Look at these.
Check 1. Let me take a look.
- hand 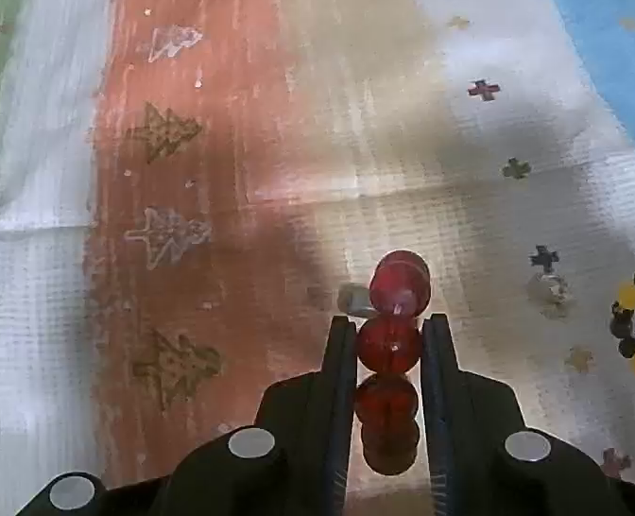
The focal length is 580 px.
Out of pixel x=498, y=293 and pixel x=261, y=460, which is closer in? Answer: Pixel x=261, y=460.
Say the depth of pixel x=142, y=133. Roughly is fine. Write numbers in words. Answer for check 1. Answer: Three hundred eleven millimetres.
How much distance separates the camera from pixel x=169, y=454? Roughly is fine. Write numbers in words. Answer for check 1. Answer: Two hundred thirty-eight millimetres.
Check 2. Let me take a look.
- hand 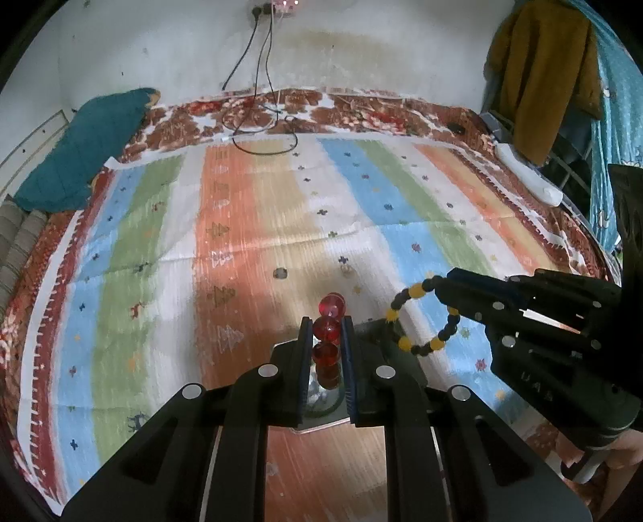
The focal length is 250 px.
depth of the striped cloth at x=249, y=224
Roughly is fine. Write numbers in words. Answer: Four hundred eleven millimetres.
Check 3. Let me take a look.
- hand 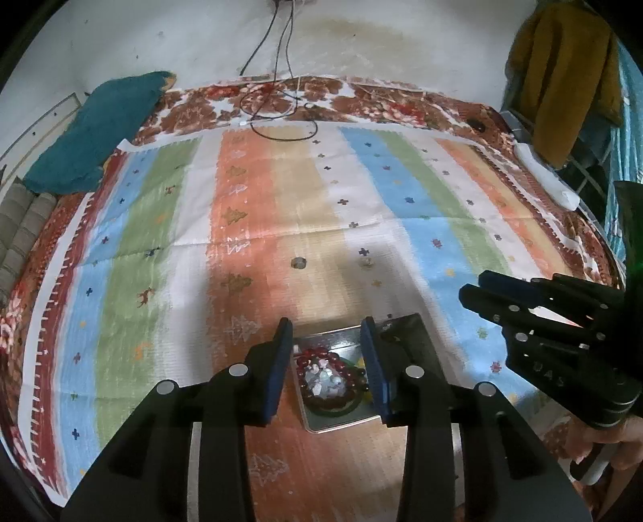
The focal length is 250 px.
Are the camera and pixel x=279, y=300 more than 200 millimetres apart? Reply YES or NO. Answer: YES.
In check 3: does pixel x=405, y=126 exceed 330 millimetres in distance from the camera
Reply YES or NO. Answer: YES.
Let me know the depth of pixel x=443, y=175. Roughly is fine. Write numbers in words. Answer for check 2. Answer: Six hundred thirty-nine millimetres.
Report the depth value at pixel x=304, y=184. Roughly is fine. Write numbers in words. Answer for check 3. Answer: Four hundred fifty-two millimetres.
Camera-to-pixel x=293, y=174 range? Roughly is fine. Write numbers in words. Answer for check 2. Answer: Five hundred twenty-three millimetres.
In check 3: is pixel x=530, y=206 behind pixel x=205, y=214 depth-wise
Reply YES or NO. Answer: YES.
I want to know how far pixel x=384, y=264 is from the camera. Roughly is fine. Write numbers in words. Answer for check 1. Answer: One hundred twenty-seven millimetres.
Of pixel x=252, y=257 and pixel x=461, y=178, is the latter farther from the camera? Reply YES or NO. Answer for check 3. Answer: YES.
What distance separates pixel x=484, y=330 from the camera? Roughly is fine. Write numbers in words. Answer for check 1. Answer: Two hundred seventy-one millimetres.
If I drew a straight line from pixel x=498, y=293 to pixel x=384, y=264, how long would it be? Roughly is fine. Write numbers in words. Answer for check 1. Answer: One hundred seventy millimetres.
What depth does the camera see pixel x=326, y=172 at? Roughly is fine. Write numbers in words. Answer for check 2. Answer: Five hundred forty-three millimetres.
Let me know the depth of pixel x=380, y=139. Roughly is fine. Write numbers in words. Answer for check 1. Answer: Three hundred fifteen millimetres.
